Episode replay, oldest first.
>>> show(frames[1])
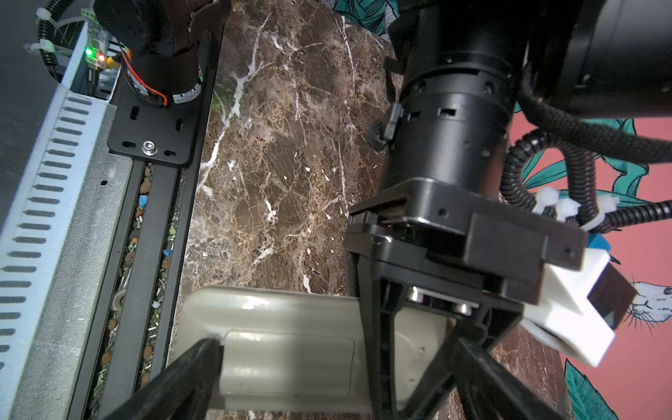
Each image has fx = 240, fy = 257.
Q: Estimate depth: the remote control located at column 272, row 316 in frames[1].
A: Its depth is about 10.2 centimetres.
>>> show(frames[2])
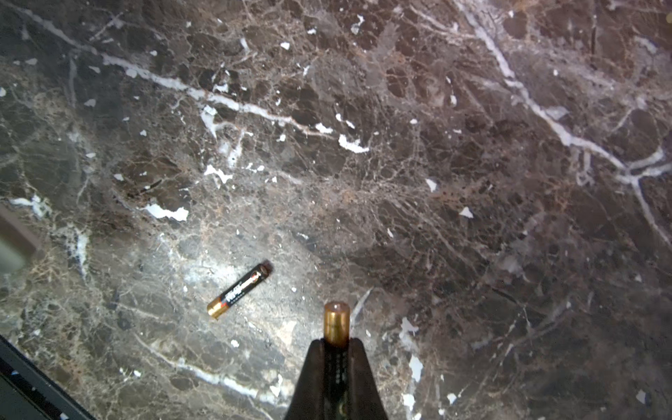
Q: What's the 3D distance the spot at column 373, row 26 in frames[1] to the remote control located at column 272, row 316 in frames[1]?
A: roughly 62.2 centimetres
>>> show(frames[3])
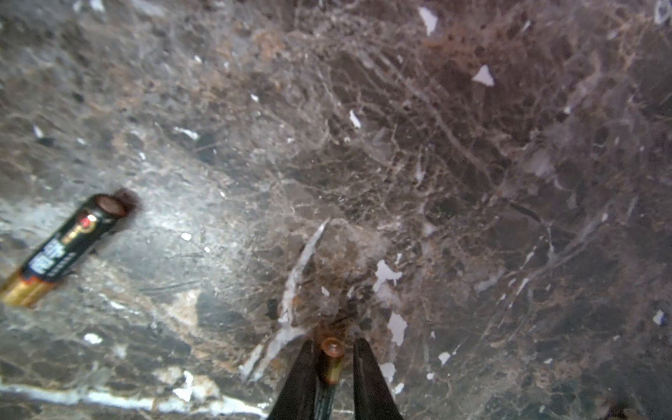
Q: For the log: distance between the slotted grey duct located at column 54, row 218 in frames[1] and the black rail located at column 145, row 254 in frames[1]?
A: roughly 7.4 centimetres
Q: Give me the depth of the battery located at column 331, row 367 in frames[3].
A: The battery located at column 331, row 367 in frames[3] sits about 9.3 centimetres away.
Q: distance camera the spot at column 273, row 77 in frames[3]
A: 7.9 centimetres, roughly.
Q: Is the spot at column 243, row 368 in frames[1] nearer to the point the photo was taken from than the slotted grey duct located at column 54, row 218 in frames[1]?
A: Yes
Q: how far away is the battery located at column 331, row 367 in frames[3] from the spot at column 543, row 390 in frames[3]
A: I'd say 11.5 centimetres.
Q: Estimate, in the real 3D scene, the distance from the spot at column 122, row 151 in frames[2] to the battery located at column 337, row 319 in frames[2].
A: My estimate is 18.7 centimetres.
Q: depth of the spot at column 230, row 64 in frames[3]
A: Approximately 7.7 centimetres.
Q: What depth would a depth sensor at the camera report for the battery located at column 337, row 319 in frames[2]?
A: 9.0 centimetres.
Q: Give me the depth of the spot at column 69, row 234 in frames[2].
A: Around 16.7 centimetres.
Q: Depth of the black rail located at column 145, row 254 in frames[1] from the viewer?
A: 23.1 centimetres, roughly.
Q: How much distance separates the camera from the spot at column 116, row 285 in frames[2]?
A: Its depth is about 16.4 centimetres.
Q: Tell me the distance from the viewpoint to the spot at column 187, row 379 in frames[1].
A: Maybe 7.5 centimetres.
